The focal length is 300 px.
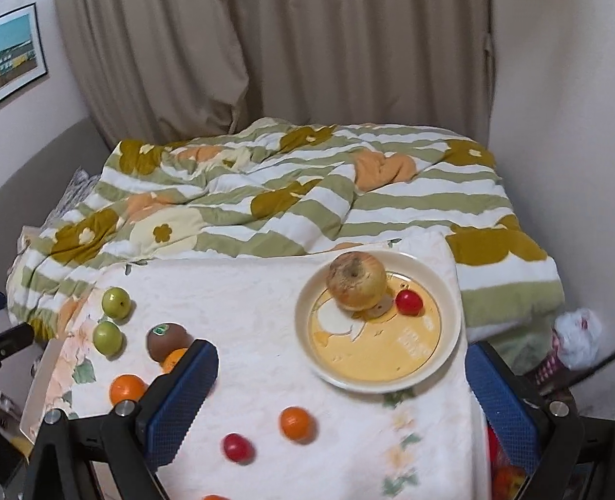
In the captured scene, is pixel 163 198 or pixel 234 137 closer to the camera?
pixel 163 198

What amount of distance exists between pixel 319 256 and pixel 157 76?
4.477 feet

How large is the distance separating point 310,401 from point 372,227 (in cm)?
53.9

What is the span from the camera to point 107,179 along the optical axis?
107.4 cm

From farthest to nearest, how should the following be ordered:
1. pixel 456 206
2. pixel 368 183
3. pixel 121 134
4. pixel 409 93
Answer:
pixel 121 134 → pixel 409 93 → pixel 368 183 → pixel 456 206

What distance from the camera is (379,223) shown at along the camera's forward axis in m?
0.775

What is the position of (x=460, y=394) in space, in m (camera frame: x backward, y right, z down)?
(-0.259, 0.159, 0.153)

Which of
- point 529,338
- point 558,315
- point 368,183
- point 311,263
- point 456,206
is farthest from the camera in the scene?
point 368,183

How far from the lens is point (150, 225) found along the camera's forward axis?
0.881 m

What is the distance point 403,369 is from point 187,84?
1.487 m

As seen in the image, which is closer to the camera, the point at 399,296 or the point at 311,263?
the point at 399,296

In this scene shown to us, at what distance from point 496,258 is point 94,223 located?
4.296 feet

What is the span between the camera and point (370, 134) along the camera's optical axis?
1.165 metres

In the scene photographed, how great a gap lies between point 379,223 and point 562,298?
1.627 feet

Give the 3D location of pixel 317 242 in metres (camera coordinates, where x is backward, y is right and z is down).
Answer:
(-0.735, 0.024, -0.017)

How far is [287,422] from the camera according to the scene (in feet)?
0.848

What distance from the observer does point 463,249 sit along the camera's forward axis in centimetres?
55.4

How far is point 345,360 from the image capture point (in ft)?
1.059

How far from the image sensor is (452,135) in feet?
3.581

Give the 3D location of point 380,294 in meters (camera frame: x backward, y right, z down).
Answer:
(-0.336, 0.083, 0.051)

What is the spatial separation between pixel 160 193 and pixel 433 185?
3.110 ft

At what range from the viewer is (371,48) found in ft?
3.557

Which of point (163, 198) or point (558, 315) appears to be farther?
point (163, 198)
